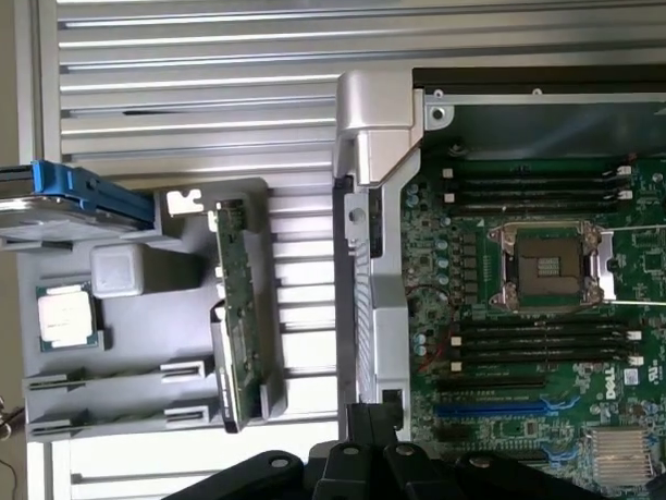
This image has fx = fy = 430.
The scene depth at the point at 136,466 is 36.6 cm.
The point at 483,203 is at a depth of 36.3 cm.
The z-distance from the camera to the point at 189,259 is 34.6 cm.
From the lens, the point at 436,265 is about 36.0 cm away.
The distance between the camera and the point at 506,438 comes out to 35.3 cm.
